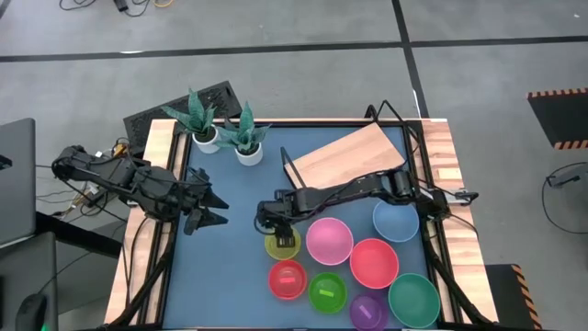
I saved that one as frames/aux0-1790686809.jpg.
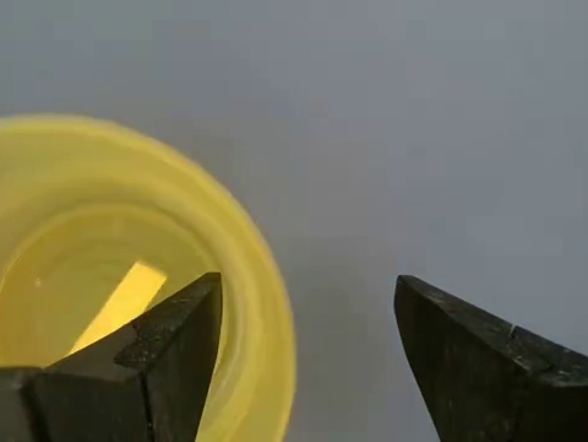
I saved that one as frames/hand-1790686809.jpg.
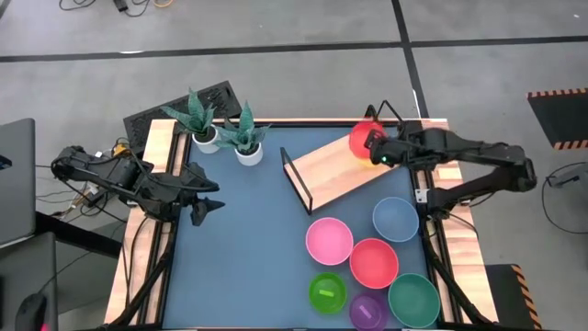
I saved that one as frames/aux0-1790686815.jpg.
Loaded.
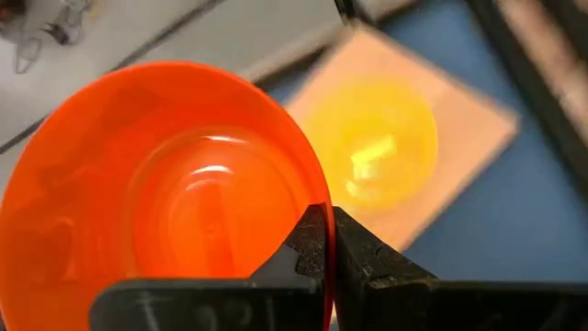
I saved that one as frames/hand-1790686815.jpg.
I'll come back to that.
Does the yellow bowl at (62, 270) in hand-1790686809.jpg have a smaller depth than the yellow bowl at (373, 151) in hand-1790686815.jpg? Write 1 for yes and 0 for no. 1
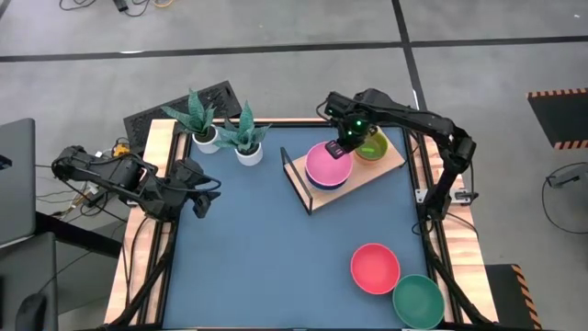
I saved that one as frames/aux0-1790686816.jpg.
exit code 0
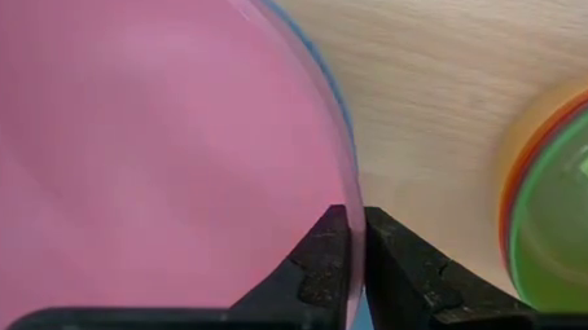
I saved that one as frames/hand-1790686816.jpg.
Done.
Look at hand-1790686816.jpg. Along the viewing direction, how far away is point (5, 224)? 15 cm.
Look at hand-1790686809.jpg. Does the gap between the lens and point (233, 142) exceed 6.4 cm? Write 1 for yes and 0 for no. 1
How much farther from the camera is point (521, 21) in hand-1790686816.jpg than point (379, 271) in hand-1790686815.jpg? 12 cm.
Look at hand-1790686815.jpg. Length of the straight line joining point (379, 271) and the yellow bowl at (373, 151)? 24 cm.
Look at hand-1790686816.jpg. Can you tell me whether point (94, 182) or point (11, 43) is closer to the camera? Point (11, 43).
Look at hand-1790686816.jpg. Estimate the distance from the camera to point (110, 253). 15 cm.
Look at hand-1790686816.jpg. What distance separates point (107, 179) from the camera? 15 cm.
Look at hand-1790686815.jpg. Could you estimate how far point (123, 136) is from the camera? 13 cm.
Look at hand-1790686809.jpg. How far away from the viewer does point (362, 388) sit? 15 cm.
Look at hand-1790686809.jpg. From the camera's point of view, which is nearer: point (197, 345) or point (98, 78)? Point (197, 345).
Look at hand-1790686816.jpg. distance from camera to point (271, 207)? 14 cm.
